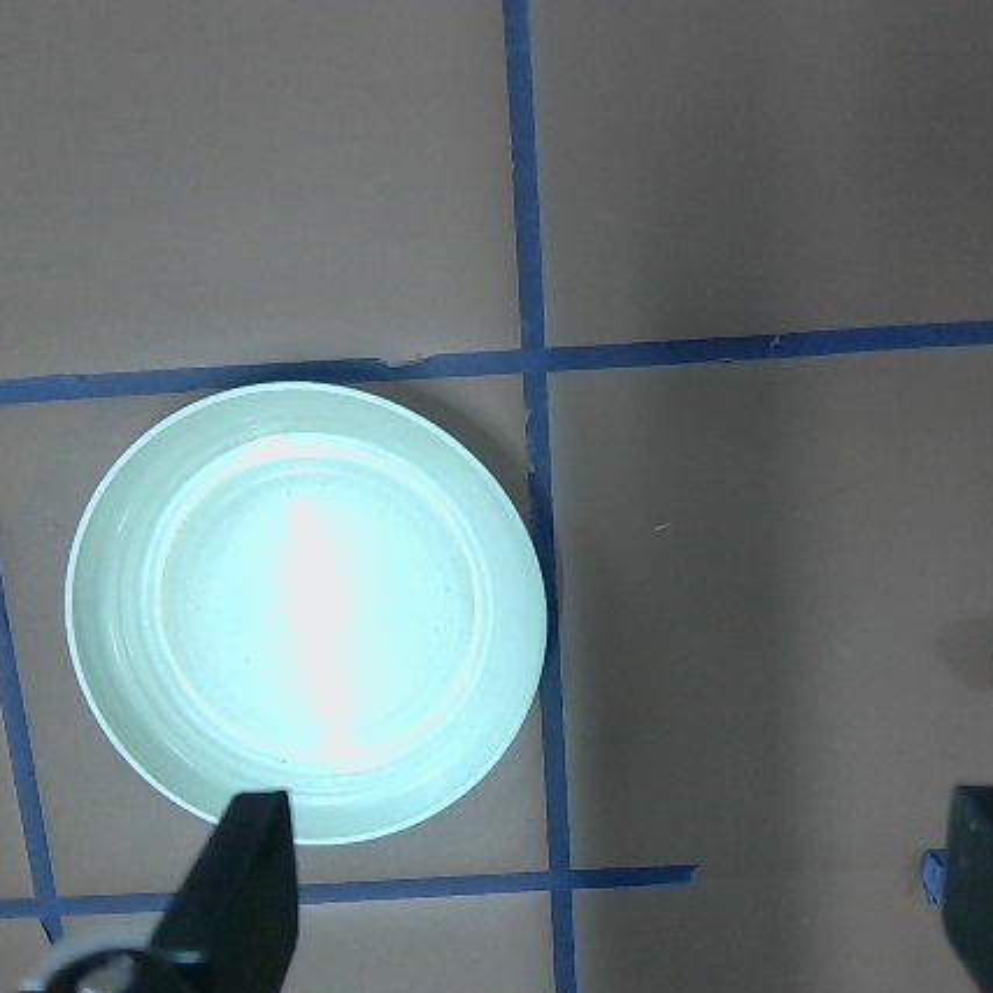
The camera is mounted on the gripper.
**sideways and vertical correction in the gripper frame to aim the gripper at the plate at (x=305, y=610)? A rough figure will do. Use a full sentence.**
The alignment correction needed for the plate at (x=305, y=610) in the gripper's frame is 5 inches to the left and 2 inches down.

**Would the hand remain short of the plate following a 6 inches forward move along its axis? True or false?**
True.

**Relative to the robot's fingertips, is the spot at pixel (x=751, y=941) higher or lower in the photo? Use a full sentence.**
The spot at pixel (x=751, y=941) is lower in the photo.

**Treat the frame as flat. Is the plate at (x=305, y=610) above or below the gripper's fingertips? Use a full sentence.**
The plate at (x=305, y=610) appears above the gripper's fingertips in the frame.

